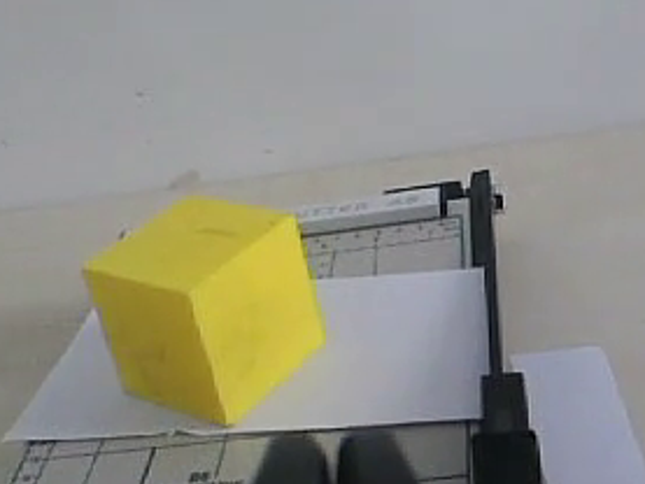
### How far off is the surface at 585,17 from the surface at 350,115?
approx. 15.2 cm

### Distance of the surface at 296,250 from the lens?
approx. 44.8 cm

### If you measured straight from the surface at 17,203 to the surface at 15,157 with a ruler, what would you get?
approx. 3.5 cm

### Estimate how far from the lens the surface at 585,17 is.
approx. 65.5 cm

